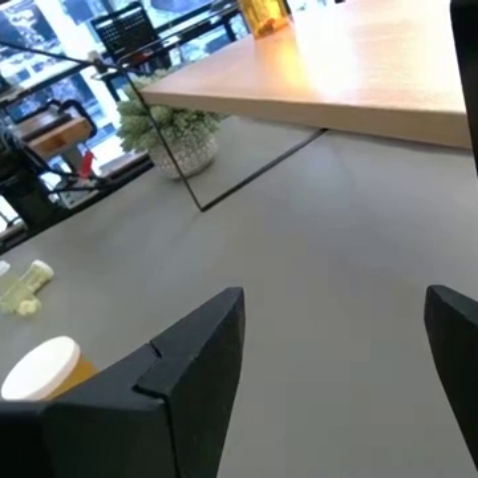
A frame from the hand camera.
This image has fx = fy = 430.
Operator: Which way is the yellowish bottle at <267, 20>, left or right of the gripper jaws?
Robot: I'm going with left.
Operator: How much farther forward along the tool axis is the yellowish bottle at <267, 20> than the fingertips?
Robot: 0.362 m more.
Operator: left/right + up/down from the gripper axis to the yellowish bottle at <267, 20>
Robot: Move the gripper 0.047 m left and 0.105 m up.
